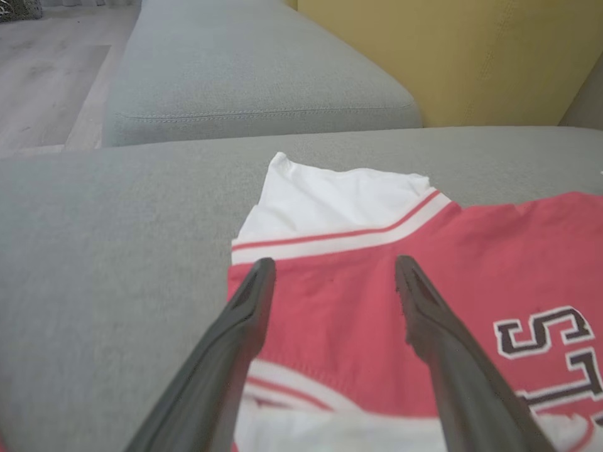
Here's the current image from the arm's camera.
Please identify which of the surface at (511,81) and the surface at (306,354) is nearest the camera.
Answer:
the surface at (306,354)
How far is the surface at (260,239) away from the surface at (306,354) (cm)? Round it. Write numbers in words.
Answer:
eight centimetres
Guess how far the surface at (546,405) is from the lens. Answer in cm. Round it. Write numbers in words.
Answer:
fourteen centimetres
How far off is the surface at (254,399) from whoever took this picture (cm)? Round it. Write numbers in words.
Answer:
fourteen centimetres
Tell me the distance from the viewpoint to the surface at (260,239). Answer in cm. Round it. Write numbers in words.
Answer:
nineteen centimetres
depth of the surface at (485,79)
Answer in cm. Round it. Write numbers in words.
Answer:
fifty-two centimetres
